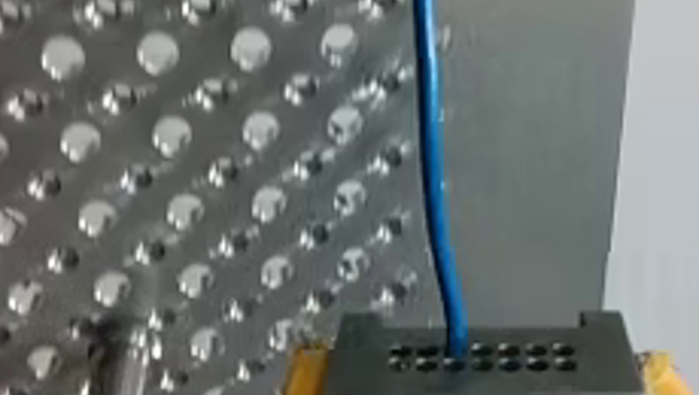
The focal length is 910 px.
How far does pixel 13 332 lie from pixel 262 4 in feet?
0.34

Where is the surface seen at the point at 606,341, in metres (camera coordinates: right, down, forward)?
(0.035, 0.020, 0.122)

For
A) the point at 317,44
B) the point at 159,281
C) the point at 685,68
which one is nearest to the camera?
the point at 317,44

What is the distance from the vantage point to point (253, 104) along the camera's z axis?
221 millimetres

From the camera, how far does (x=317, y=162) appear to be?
0.23 meters

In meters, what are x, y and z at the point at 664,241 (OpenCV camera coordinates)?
(0.357, 0.049, 1.007)

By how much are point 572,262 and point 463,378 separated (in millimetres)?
141

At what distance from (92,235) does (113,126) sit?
0.03 metres

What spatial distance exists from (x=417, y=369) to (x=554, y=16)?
0.409ft

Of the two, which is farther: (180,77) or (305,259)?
(305,259)

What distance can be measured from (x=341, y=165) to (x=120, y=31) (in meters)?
0.06

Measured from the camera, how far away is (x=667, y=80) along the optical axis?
0.90 meters

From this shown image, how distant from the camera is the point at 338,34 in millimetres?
216

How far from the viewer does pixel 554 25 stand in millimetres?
220

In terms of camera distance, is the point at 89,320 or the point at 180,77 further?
the point at 89,320

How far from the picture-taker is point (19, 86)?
215 mm

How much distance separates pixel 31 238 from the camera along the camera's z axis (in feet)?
0.76

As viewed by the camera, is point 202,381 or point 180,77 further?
point 202,381

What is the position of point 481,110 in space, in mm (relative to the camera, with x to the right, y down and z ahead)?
(33, -22, 227)

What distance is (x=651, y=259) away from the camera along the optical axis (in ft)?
3.34

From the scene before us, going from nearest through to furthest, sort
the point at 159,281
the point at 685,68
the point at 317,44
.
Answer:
1. the point at 317,44
2. the point at 159,281
3. the point at 685,68

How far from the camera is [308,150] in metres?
0.23

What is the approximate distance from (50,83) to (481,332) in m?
0.13
